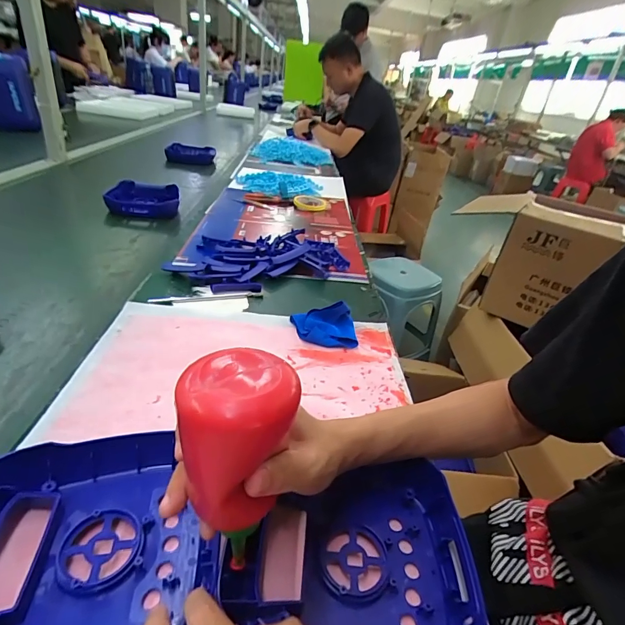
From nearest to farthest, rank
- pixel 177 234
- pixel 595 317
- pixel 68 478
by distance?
pixel 595 317 < pixel 68 478 < pixel 177 234

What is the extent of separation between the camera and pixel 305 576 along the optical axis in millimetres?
284

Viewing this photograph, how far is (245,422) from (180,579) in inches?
7.08

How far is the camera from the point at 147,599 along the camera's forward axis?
0.267 meters

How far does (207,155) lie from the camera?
1525 mm

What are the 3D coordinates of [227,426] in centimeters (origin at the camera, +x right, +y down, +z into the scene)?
(-4.0, 5.4, 18.0)

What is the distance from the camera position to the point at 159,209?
3.044 feet

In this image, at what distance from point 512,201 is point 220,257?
117.5cm

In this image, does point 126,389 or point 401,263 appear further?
point 401,263

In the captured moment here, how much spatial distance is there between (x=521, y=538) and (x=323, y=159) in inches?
68.73

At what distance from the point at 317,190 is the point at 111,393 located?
1049mm

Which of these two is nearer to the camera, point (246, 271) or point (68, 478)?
point (68, 478)

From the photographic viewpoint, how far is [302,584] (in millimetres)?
279

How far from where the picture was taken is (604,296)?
285 millimetres

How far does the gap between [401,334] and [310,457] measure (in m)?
1.508

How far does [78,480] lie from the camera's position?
0.329m

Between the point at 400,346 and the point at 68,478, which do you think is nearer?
the point at 68,478

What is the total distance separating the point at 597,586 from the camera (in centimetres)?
30.9

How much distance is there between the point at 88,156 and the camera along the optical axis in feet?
4.328

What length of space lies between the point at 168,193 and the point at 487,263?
1.687 m

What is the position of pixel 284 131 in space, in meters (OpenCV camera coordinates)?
(-0.185, -1.197, 2.519)

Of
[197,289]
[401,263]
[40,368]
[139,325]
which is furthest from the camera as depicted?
[401,263]

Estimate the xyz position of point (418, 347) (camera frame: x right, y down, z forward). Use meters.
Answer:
(0.478, 0.156, 1.718)
